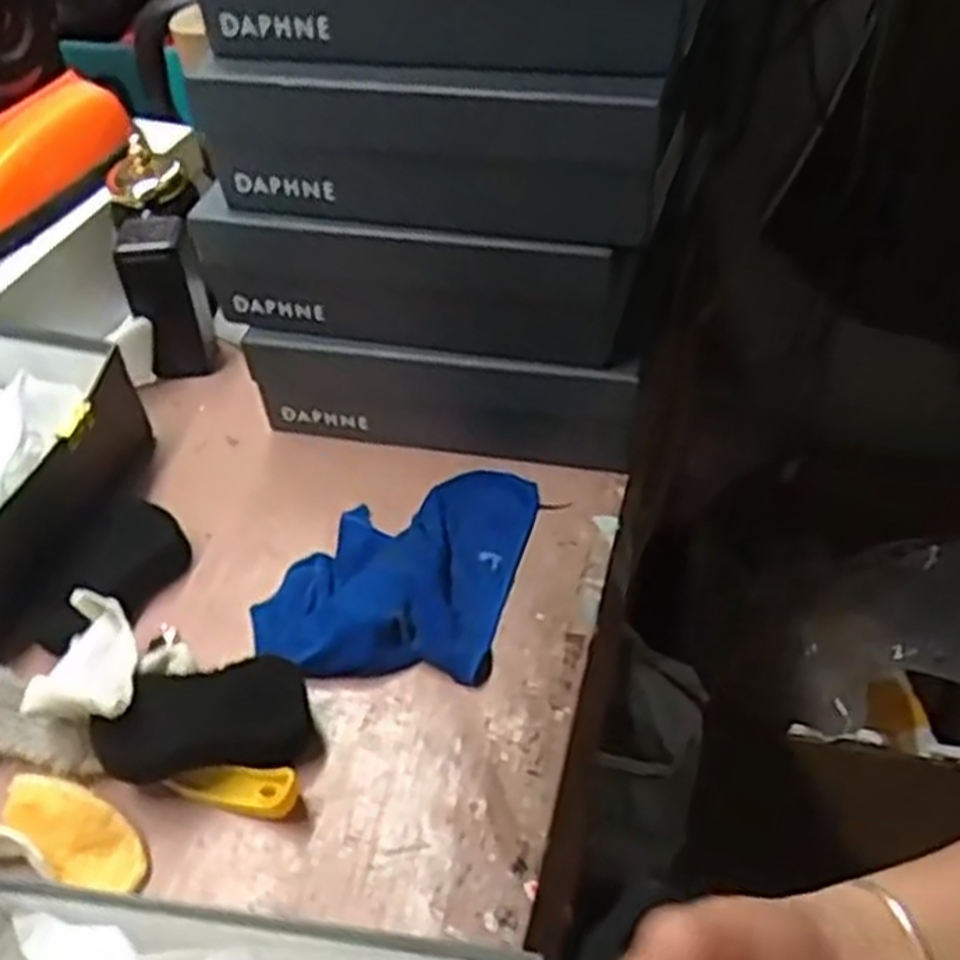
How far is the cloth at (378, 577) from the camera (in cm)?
69.5
